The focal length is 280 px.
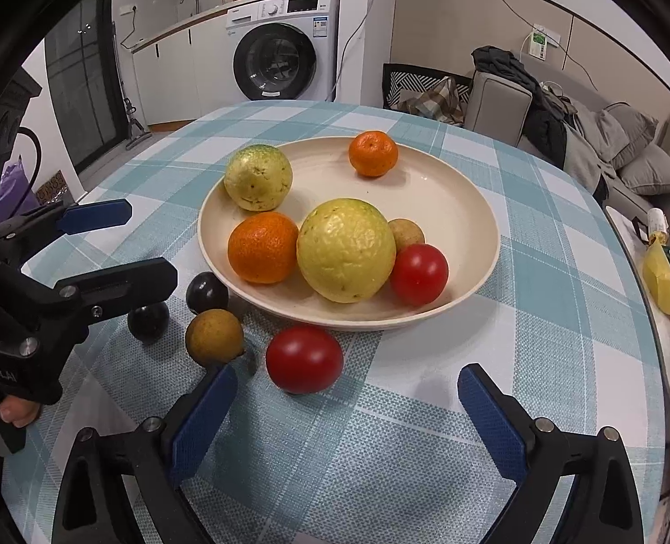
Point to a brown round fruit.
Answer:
(214, 337)

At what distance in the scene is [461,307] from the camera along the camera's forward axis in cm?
15.3

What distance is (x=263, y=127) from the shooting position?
1.160ft

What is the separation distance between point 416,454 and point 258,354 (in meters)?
0.092

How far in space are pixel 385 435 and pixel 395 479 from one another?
2.2cm

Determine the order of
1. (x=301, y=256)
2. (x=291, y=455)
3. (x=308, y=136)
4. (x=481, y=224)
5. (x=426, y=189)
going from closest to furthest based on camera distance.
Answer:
(x=291, y=455) < (x=301, y=256) < (x=481, y=224) < (x=426, y=189) < (x=308, y=136)

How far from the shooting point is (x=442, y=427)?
0.107 meters

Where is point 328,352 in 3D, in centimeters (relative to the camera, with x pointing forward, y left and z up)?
(11.0, 0.3, -3.3)

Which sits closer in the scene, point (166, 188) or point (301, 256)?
point (301, 256)

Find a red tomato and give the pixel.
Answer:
(304, 360)

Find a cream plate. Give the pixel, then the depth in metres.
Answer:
[446, 196], 0.214 metres

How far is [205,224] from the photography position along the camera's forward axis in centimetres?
15.9

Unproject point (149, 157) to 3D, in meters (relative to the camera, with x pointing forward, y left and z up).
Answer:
(0.318, 0.279, 0.176)

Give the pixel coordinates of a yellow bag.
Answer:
[661, 276]

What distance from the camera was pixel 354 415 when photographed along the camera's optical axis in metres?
0.113

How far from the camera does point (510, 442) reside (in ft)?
0.192

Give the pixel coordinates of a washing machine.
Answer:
(285,49)

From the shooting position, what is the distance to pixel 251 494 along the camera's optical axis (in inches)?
3.38

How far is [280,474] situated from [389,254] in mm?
113

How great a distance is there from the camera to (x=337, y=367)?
11.2 centimetres

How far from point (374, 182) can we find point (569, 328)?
0.198m

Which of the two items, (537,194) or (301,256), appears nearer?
(301,256)
